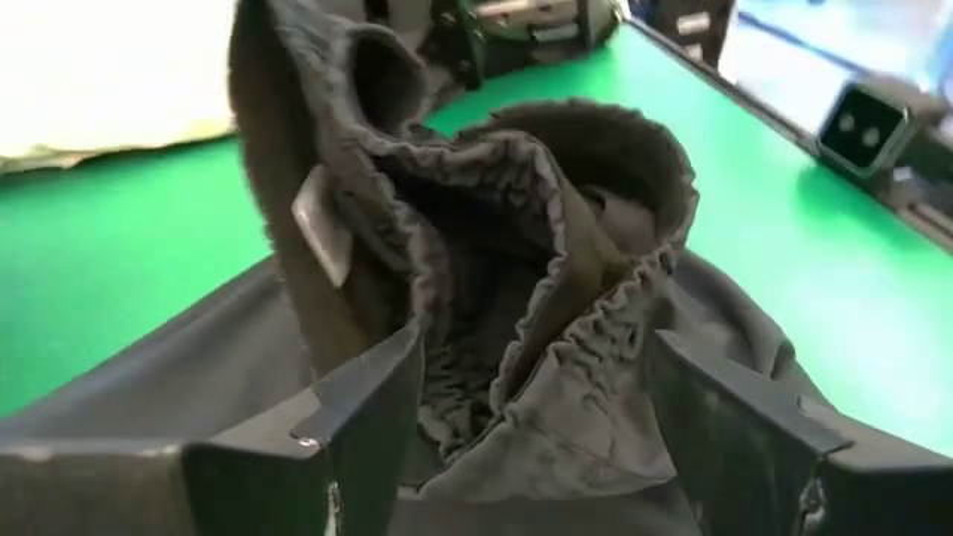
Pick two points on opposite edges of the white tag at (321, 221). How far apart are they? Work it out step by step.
True size ≈ 3.5 cm
Edge pixels: (304, 182), (346, 277)
Apparent size = √((346 - 304)² + (277 - 182)²) = 104 px
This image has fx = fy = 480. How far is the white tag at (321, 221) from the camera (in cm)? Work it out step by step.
Distance = focal length × true size / apparent size = 480 × 3.5 / 104 = 16.2 cm
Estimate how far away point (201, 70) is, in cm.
40.6
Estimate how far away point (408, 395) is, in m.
0.091
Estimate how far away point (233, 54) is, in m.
0.154
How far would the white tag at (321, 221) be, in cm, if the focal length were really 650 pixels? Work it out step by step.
Distance = focal length × true size / apparent size = 650 × 3.5 / 104 = 21.9 cm
